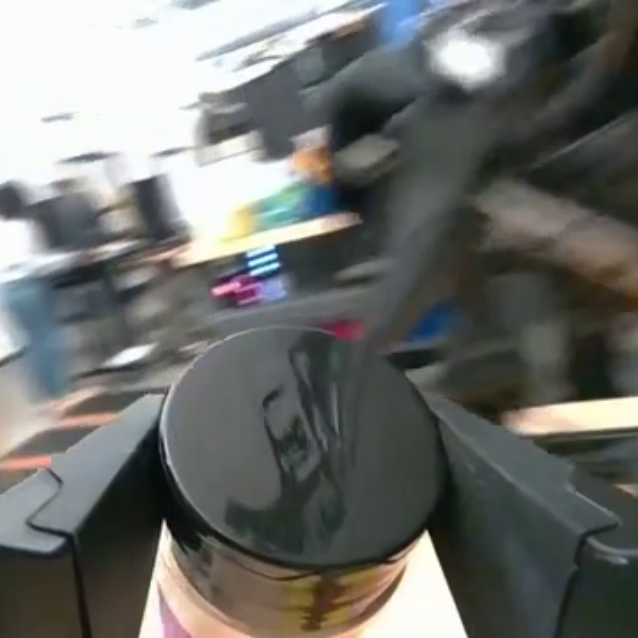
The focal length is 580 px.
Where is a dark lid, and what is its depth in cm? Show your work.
Location: (303, 481)
Edge pixels: (169, 393), (433, 505)
Size in pixels = sqrt((433 - 169)**2 + (505 - 393)**2) = 287 px
Real size ~ 4.3 cm
Distance from the camera = focal length * real size / size in pixels = 580 * 4.3 / 287 = 8.7 cm
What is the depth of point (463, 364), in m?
0.55
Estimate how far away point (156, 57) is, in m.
4.29
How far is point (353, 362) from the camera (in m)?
0.10
